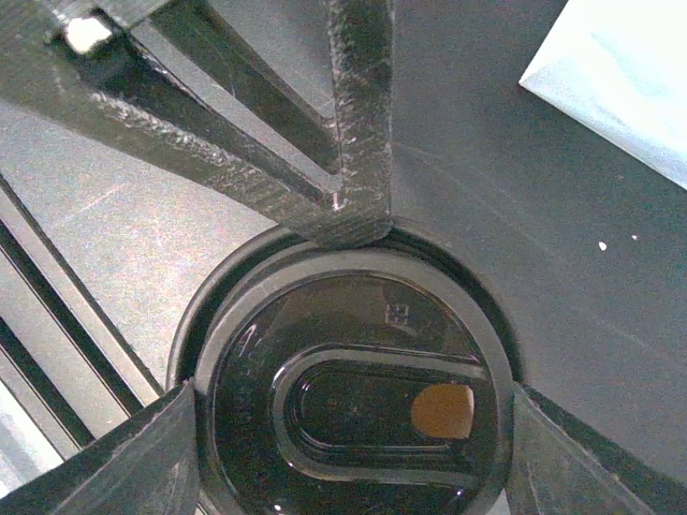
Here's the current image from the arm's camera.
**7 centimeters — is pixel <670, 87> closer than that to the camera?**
no

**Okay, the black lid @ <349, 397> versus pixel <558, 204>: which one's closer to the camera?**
the black lid @ <349, 397>

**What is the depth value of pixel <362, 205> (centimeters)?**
8.6 centimeters

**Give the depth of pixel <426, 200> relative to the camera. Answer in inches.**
8.3 inches

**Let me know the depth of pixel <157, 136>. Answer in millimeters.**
67 millimeters

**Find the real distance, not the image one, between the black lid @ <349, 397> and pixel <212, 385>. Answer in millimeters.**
30 millimeters

